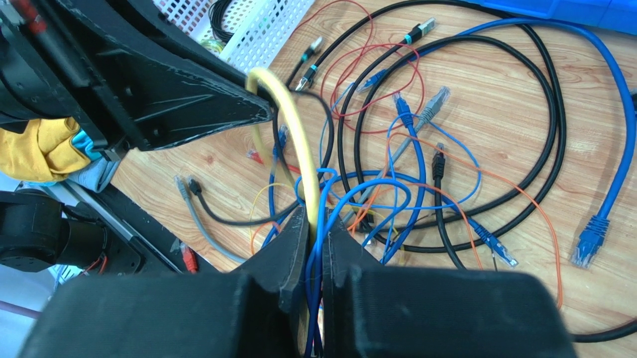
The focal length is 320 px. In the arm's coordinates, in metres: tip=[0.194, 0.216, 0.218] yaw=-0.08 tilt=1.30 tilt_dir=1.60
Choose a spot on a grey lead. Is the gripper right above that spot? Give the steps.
Grey lead: at (196, 216)
Going straight down, the gripper lands at: (389, 267)
Gap right in the picture: about -0.252 m
Gap up in the picture: about 0.079 m
Picture right, in the arm's axes = (cos(yaw), sin(yaw)) = (cos(-0.08), sin(-0.08)) = (0.997, -0.080)
Picture up, in the arm's axes = (-sin(yaw), cos(yaw)) = (0.080, 0.997)
Move = gap right * picture right + gap up * picture up = -0.252 * (0.997, -0.080) + 0.079 * (0.080, 0.997) = (-0.245, 0.099) m
Goal = tip + move = (0.194, 0.216) + (-0.245, 0.099) = (-0.051, 0.315) m
Distance to move = sqrt((-0.245)^2 + 0.099^2) = 0.264 m
Lined up (within 0.02 m)? 0.264 >= 0.02, so no
